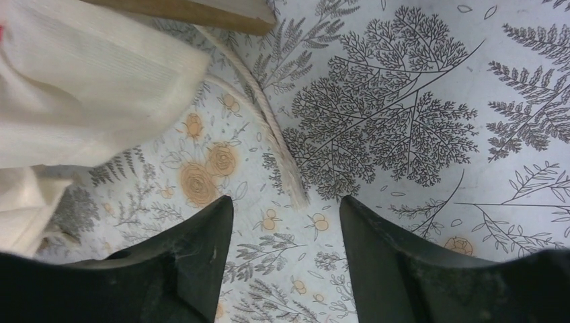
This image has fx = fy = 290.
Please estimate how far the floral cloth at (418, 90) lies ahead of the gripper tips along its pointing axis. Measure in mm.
Around 62 millimeters to go.
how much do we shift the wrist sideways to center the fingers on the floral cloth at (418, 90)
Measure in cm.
7.8 centimeters to the right, more or less.
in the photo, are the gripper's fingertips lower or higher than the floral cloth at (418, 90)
In the photo, the gripper's fingertips appear lower than the floral cloth at (418, 90).
